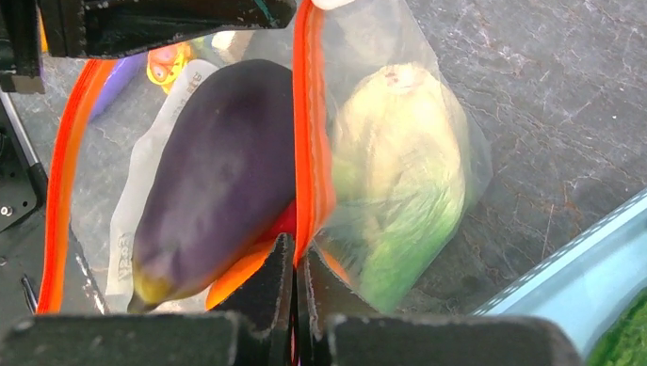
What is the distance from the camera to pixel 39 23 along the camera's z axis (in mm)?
109

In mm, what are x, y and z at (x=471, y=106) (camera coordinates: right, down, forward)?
(133, -69, 378)

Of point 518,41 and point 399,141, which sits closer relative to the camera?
point 399,141

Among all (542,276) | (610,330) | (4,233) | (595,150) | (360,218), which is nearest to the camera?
(360,218)

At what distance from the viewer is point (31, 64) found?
10.5cm

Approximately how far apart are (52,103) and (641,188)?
586mm

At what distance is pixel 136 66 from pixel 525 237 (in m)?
0.413

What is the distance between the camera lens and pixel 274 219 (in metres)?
0.192

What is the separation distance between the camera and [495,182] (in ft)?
1.184

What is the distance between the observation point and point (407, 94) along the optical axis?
209 millimetres

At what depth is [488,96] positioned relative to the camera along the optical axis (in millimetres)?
378

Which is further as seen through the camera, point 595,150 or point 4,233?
point 4,233

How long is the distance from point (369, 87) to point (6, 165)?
433mm

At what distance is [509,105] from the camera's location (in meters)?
0.374

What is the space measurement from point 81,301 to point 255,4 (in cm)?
37.4

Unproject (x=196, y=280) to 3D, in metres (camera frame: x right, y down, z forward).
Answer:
(-0.059, 0.045, 0.183)

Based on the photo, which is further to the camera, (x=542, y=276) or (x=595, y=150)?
(x=595, y=150)

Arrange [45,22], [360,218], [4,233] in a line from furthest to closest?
[4,233] → [360,218] → [45,22]

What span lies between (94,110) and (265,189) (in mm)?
330

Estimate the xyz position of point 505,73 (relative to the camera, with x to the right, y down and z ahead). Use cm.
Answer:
(16.4, -9.9, 38.0)

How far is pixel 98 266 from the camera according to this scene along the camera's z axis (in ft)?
1.297

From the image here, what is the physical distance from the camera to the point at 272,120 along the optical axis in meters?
0.183

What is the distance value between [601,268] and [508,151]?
11.8 cm
